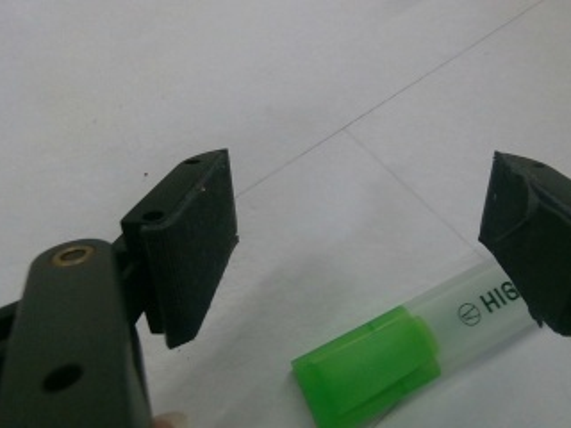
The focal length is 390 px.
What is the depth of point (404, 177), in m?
0.165
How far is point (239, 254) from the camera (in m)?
0.146
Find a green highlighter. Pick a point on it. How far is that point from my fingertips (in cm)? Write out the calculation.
Where the fingertips would meet: at (350, 197), depth ≈ 10.8 cm
Green highlighter: at (423, 339), depth ≈ 12.2 cm
Forward = object depth − fingertip depth = 12.2 − 10.8 = 1.4 cm
Right of the fingertips ≈ 2.4 cm
Down from the fingertips ≈ 4.4 cm
Straight-line distance = √(forward² + right² + down²) = √(1.4² + 2.4² + 4.4²) = 5.2 cm
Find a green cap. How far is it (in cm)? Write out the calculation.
Position in the image: (373, 364)
Edge pixels: (307, 401), (433, 337)
Size in pixels = √((433 − 307)² + (401 − 337)²) = 141 px
True size ≈ 4.3 cm
Distance from the camera = focal length × true size / size in pixels = 390 × 4.3 / 141 = 11.9 cm
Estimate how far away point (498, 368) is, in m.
0.131
